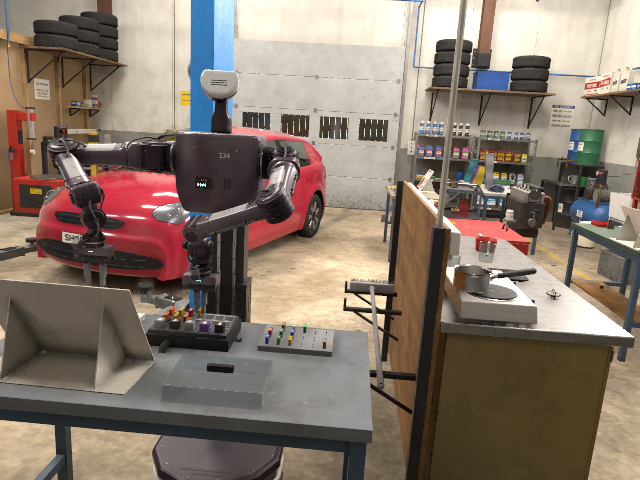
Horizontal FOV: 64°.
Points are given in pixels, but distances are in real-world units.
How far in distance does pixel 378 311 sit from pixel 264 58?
778.5 cm

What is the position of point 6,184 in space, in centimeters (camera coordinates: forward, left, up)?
(769.5, 468.0, 82.9)

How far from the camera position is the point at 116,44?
928.8 centimetres

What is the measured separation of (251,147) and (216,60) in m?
1.663

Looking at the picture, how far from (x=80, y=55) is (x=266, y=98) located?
318.1 cm

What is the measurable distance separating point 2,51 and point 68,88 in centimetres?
175.2

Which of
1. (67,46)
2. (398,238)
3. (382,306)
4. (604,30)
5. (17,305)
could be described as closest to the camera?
(17,305)

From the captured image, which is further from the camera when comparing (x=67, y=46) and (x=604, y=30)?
(x=604, y=30)

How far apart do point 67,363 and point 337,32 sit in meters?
9.032

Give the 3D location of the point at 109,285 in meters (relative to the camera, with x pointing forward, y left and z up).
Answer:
(4.722, 1.928, -0.417)

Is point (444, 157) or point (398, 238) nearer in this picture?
point (444, 157)

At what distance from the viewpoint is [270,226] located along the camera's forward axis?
5872 mm

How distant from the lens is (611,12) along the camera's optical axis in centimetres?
893.0

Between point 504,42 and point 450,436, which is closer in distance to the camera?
point 450,436

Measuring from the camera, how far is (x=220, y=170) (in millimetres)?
1717

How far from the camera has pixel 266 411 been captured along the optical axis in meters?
1.264

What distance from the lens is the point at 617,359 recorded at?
3.762 m

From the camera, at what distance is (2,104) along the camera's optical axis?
24.553ft

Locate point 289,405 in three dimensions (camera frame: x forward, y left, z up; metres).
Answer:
(1.297, 0.077, -0.416)

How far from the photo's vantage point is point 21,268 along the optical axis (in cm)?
506.6

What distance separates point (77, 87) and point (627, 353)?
948.2 centimetres

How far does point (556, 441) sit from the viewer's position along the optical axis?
1.877 metres

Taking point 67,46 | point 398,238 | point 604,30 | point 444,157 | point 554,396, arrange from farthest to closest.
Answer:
point 604,30
point 67,46
point 398,238
point 554,396
point 444,157
